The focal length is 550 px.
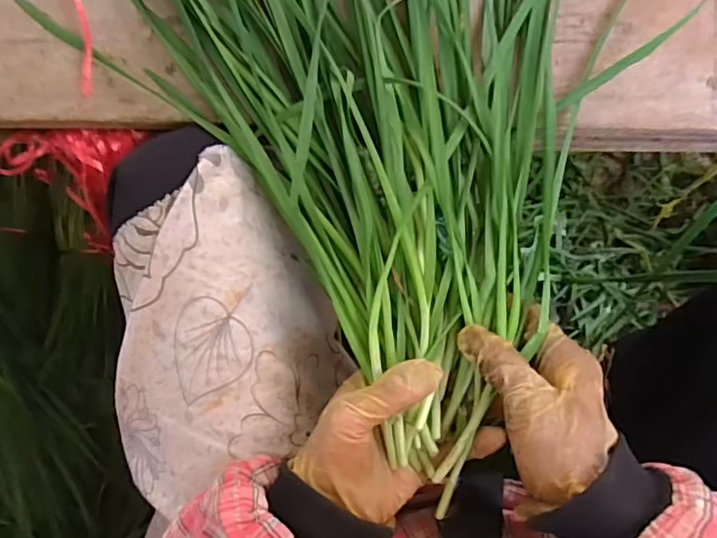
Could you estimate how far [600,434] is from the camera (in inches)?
10.90

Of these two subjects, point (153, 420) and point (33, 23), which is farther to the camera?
point (33, 23)

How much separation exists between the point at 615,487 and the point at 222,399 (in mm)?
219

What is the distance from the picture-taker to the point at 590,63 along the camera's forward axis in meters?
0.366

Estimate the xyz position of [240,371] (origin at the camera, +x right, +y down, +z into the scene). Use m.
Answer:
(-0.072, 0.065, 0.329)

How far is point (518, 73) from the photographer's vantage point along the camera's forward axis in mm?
360

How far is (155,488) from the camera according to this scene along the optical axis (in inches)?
13.36

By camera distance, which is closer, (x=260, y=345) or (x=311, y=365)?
(x=260, y=345)

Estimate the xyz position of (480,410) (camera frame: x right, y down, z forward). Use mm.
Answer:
(68, 81, 305)

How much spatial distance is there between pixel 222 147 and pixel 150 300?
0.103 meters

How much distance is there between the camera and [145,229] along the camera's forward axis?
33.2 cm

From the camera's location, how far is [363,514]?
0.283 metres

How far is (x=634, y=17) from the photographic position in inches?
14.62

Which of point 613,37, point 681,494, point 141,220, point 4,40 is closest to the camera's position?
point 681,494

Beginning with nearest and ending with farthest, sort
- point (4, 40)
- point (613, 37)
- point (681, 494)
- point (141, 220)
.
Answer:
point (681, 494) < point (141, 220) < point (613, 37) < point (4, 40)

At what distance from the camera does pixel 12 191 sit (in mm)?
623

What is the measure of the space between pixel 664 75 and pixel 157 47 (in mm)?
325

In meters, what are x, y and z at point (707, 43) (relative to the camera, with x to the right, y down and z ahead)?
(0.210, -0.131, 0.365)

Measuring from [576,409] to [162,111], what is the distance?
316 mm

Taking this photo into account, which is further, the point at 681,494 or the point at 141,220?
the point at 141,220

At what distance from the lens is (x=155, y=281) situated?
0.326m

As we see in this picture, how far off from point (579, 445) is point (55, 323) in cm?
55.3

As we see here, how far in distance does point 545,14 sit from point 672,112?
0.318 feet
